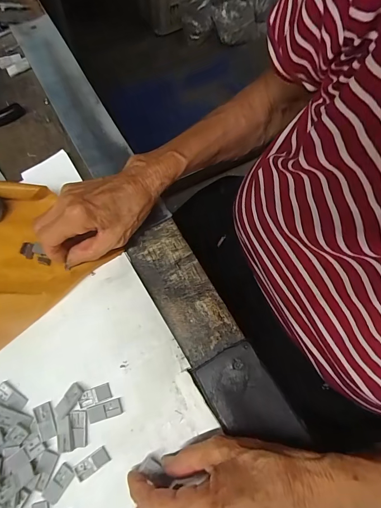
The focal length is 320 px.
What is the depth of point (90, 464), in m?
0.257
